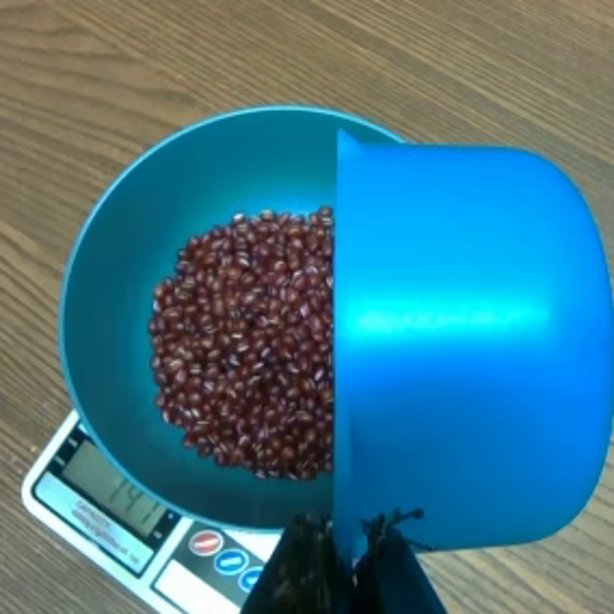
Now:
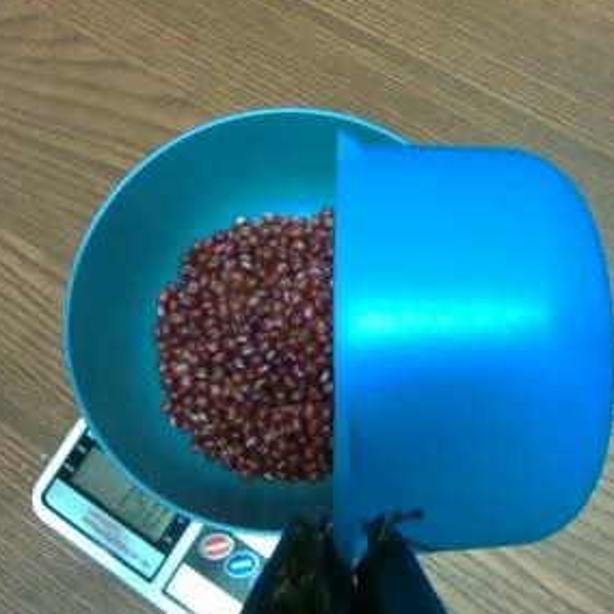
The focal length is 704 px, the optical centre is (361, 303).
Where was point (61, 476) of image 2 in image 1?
[51, 469]
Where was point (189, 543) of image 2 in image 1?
[178, 539]
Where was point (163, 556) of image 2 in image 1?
[152, 552]
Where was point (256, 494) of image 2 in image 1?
[248, 491]
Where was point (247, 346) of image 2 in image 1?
[242, 344]
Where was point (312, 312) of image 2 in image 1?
[308, 310]
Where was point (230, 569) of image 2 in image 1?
[219, 566]
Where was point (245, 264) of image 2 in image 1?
[242, 261]
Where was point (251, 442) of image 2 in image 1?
[244, 439]
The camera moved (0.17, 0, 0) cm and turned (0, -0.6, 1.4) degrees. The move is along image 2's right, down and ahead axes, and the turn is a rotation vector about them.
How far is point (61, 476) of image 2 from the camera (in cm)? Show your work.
Match in image 1: (51, 469)
Lens distortion: small
Corrected for the turn = (51, 469) rotated by (0, 0.6, -1.4) degrees = (64, 476)
Shift in x = 64 - 61 = 3 px, too small to triangulate
Estimated depth: about 33.3 cm
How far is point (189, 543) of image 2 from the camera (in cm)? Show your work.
Match in image 1: (178, 539)
Lens distortion: small
Corrected for the turn = (178, 539) rotated by (0, 0.6, -1.4) degrees = (192, 543)
Shift in x = 192 - 189 = 3 px, too small to triangulate
Estimated depth: about 32.5 cm
